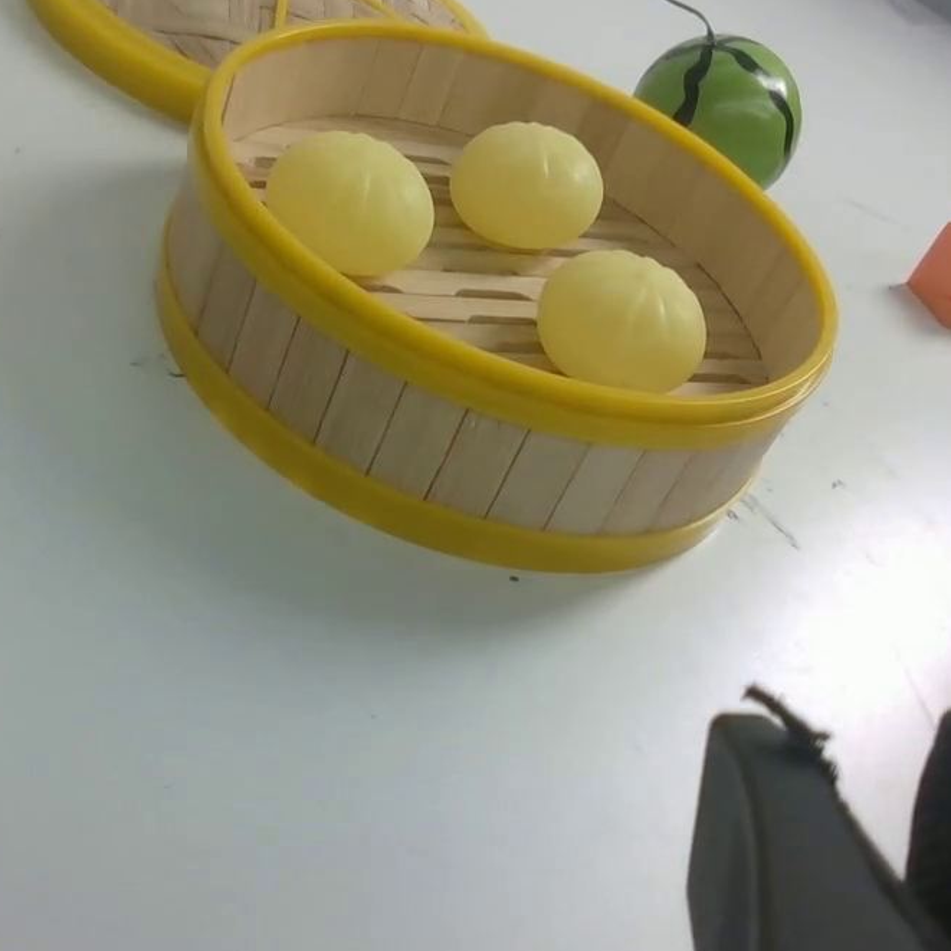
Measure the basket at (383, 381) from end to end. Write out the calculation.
Physical span ≈ 19.5 cm
Opposite edges: (187, 165), (774, 438)
Span in the image = √((774 - 187)² + (438 - 165)²) = 647 px
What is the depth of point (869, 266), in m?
0.646
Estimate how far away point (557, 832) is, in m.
0.324
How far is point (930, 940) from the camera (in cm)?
8.4
